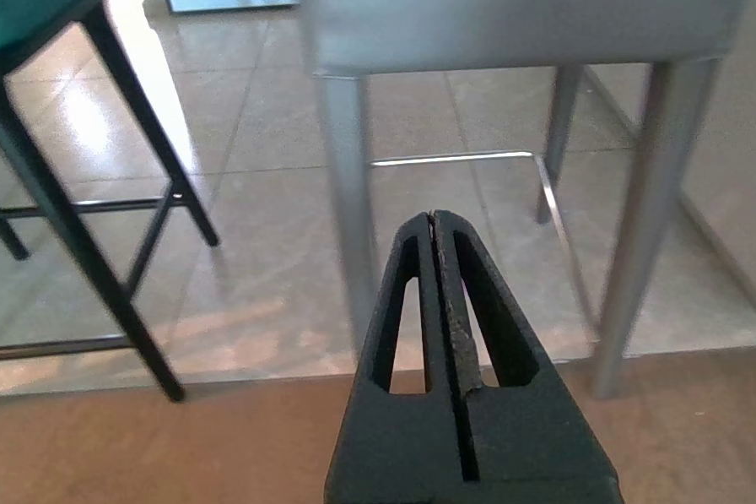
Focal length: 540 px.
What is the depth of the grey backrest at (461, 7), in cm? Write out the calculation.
True size: about 37.3 cm
Edge pixels: (300, 7), (741, 7)
Size in the image = 741 - 300 = 441 px
Distance from the camera = focal length * true size / size in the image = 540 * 37.3 / 441 = 45.7 cm
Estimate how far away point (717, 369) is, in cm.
85.5
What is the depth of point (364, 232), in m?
0.61
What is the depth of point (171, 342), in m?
0.94
